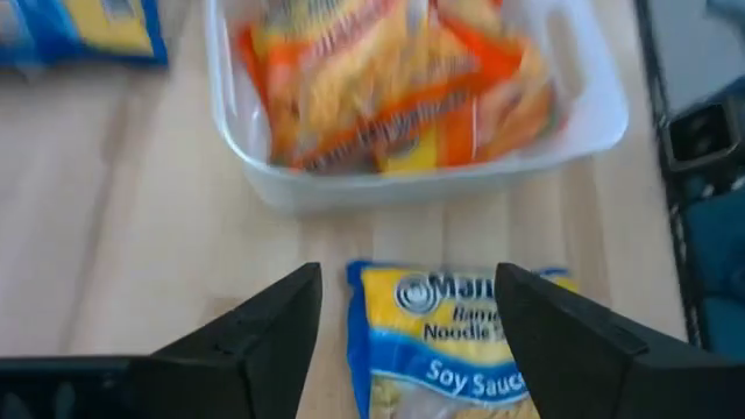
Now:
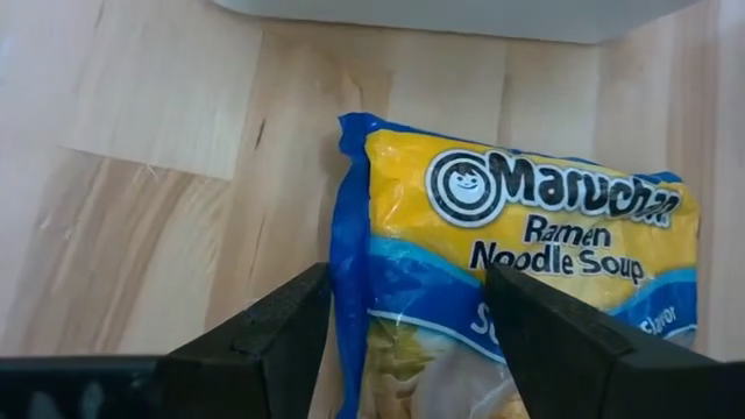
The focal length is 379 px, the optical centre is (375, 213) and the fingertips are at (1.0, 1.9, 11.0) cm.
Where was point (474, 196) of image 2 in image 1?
[422, 299]
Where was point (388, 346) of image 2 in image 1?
[380, 390]
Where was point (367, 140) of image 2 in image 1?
[361, 275]
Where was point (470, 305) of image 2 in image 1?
[426, 362]
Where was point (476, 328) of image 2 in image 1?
[430, 376]
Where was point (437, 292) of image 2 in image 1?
[405, 356]
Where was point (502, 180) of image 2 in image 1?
[436, 289]
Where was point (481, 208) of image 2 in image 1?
[426, 305]
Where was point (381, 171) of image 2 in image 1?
[369, 291]
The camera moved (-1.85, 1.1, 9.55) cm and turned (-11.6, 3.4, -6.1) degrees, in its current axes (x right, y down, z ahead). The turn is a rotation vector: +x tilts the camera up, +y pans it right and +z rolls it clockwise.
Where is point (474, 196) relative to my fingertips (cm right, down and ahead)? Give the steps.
In image 1: (422, 299)
Lens distortion: small
Corrected for the turn = (422, 299) rotated by (11.6, -3.4, 6.1) degrees = (393, 224)
Shift in x = 393 - 474 = -81 px
Pixels from centre = 393 - 375 = 18 px
Depth = (focal length * move right - pixels from centre * move ahead) / shift = (379 * (-1.85) - 18 * 9.55) / (-81) = (-701.15 - 171.9) / (-81) = -873.05 / (-81) = 10.8 cm
Right of the camera = (x - centre x) * depth / focal length = (474 - 375) * 10.8 / 379 = 2.8 cm
Down from the camera = (y - centre y) * depth / focal length = (196 - 213) * 10.8 / 379 = -0.5 cm
Offset = (right, down, depth) - fingertips = (2.8, -0.5, 10.8) - (1.0, 1.9, 11.0) = (1.8, -2.4, -0.2) cm
Between the fingers? no
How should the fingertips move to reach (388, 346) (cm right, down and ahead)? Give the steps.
In image 1: (380, 390)
Lens distortion: small
Corrected for the turn = (380, 390) rotated by (11.6, -3.4, 6.1) degrees = (344, 302)
Shift in x = 344 - 388 = -44 px
Pixels from centre = 344 - 375 = -31 px
Depth = (focal length * move right - pixels from centre * move ahead) / shift = (379 * (-1.85) - (-31) * 9.55) / (-44) = (-701.15 - (-296.05)) / (-44) = -405.1 / (-44) = 9.2 cm
Right of the camera = (x - centre x) * depth / focal length = (388 - 375) * 9.2 / 379 = 0.3 cm
Down from the camera = (y - centre y) * depth / focal length = (346 - 213) * 9.2 / 379 = 3.2 cm
Offset = (right, down, depth) - fingertips = (0.3, 3.2, 9.2) - (1.0, 1.9, 11.0) = (-0.7, 1.3, -1.8) cm
Between the fingers? yes
